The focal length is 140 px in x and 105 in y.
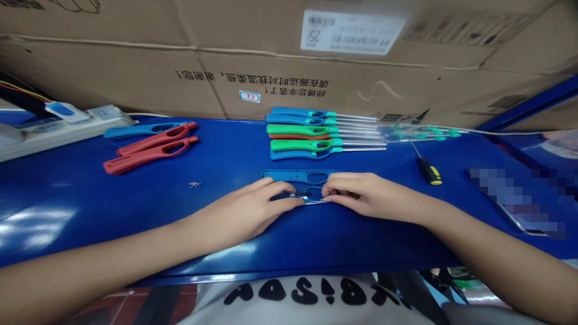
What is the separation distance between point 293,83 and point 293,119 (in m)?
0.089

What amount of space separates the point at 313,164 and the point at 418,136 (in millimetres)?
316

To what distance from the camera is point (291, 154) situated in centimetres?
29.4

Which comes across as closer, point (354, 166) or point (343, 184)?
point (343, 184)

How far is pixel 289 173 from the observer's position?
275 millimetres

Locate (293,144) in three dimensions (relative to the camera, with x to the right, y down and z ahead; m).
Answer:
(-0.001, -0.047, 0.290)

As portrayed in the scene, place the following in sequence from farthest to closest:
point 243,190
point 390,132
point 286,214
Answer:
1. point 390,132
2. point 286,214
3. point 243,190

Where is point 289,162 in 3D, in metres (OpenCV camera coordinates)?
(-0.009, 0.001, 0.297)

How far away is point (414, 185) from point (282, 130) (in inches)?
11.67

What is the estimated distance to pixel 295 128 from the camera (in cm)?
28.7

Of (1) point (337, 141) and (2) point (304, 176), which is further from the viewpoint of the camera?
(1) point (337, 141)

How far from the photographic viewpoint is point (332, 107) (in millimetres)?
350

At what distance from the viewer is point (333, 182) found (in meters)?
0.207

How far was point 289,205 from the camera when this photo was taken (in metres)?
0.189

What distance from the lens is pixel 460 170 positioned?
32.1 cm

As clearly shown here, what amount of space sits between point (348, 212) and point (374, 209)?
4.8 cm

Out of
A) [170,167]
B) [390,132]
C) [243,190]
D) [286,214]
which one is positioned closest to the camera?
[243,190]

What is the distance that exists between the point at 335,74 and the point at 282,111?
5.30 inches

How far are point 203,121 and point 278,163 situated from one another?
0.840 ft

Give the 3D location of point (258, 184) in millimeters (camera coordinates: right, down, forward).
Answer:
(-48, 40, 197)

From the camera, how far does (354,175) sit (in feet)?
0.650

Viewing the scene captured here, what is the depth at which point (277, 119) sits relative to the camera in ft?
1.020

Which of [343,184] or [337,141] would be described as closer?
[343,184]
